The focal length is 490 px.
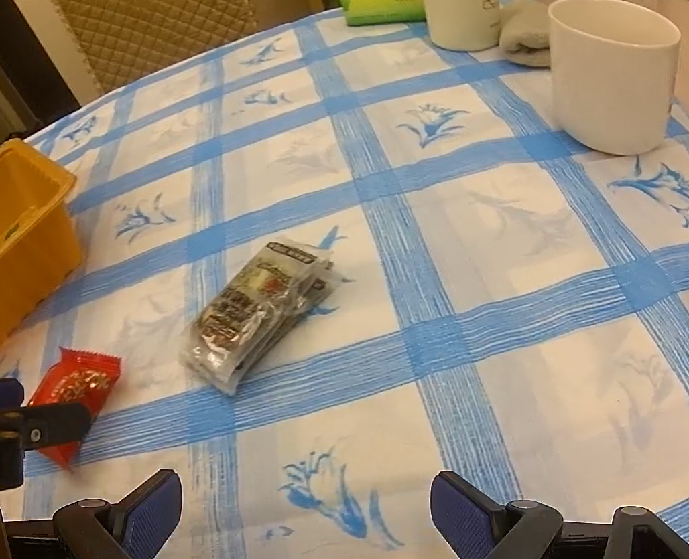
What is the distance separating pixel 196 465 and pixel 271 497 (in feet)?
0.14

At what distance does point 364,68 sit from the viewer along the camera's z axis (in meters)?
0.42

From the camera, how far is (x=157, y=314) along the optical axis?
10.98 inches

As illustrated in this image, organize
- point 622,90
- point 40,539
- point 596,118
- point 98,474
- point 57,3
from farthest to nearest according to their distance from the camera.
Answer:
point 57,3 > point 596,118 > point 622,90 > point 98,474 > point 40,539

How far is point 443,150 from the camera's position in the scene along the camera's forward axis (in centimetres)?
31.4

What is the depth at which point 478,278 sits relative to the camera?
242mm

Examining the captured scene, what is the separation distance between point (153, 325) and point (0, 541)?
8.70 inches

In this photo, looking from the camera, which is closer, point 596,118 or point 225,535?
point 225,535

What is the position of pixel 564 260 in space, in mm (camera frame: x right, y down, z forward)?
(111, -13, 237)

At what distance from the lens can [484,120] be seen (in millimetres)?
329

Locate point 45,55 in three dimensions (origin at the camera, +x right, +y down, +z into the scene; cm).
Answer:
(-177.7, -146.9, 248.3)

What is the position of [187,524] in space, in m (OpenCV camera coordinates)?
(-0.068, 0.105, 0.191)

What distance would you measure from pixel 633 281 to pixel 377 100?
237mm

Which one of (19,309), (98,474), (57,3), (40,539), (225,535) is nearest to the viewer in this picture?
(40,539)

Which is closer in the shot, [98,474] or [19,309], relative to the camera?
[98,474]

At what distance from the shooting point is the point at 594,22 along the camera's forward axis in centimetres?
26.7

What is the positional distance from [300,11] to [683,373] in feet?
4.38

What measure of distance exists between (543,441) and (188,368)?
0.568 feet

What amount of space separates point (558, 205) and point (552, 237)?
0.084 feet

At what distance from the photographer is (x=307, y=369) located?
231mm

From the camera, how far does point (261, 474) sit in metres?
0.20

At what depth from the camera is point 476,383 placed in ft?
0.68

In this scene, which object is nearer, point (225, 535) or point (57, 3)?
point (225, 535)
